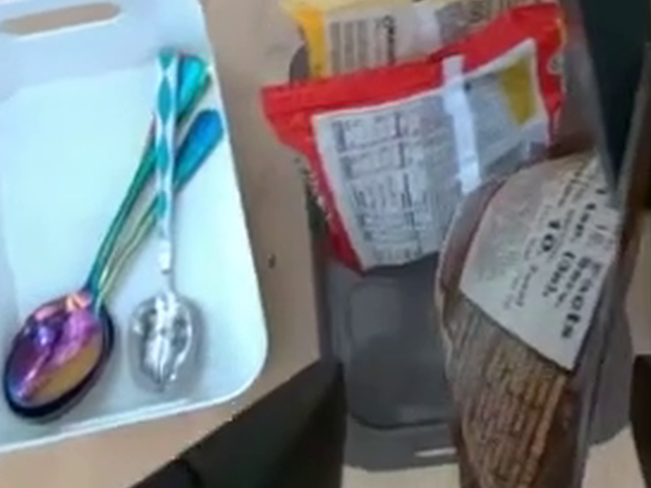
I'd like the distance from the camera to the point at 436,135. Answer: 306mm
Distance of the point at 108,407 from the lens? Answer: 393mm
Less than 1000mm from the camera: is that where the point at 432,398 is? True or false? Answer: true
